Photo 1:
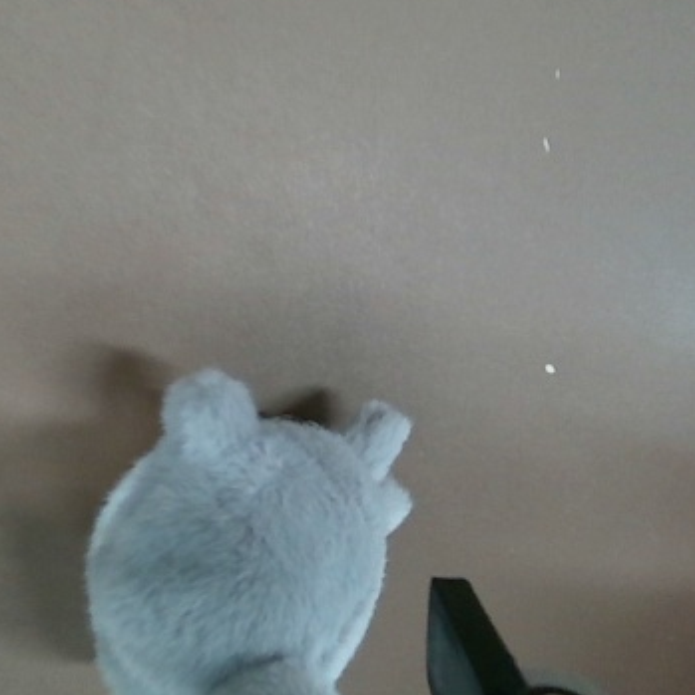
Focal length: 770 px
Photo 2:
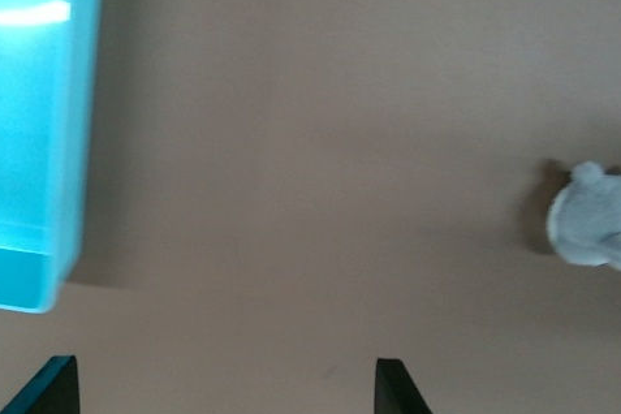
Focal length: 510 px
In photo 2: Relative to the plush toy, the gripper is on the left.
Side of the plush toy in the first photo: left.
